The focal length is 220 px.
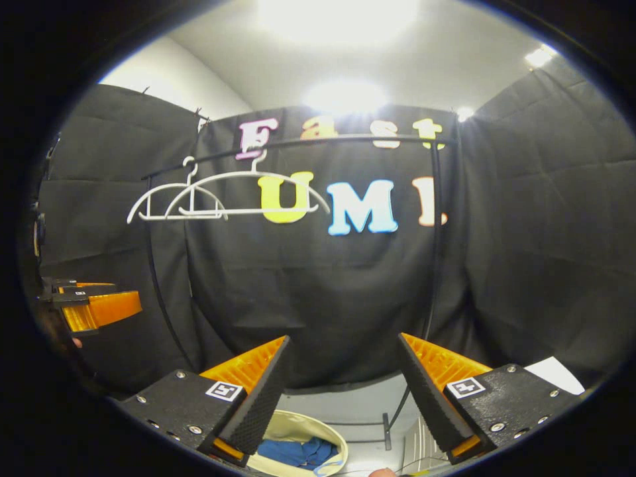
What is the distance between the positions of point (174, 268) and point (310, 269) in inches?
30.83

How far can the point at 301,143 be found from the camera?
0.428m

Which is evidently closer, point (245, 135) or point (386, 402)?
point (386, 402)

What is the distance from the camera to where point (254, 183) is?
44.83 inches

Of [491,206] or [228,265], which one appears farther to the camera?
[228,265]

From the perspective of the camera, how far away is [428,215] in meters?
0.976

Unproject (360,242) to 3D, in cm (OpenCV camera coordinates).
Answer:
(20.6, 2.4, 103.0)

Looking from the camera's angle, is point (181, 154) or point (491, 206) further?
point (181, 154)

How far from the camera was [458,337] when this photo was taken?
2.988 ft

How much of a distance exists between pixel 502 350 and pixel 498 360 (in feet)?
0.292

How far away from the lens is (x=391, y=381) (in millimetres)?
965

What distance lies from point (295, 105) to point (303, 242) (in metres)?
0.995

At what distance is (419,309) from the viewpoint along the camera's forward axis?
38.36 inches

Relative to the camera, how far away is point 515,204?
0.601 meters

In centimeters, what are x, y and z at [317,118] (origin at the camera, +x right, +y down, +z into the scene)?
(-2.9, -82.0, 110.5)

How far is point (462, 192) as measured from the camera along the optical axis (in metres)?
0.959

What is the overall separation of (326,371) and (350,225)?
93.2 centimetres

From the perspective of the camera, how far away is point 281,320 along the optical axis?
40.70 inches

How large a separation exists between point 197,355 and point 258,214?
1.037 meters

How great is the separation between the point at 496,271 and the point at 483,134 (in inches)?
32.37

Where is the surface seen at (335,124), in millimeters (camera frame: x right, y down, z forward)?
(82, -760, 1091)
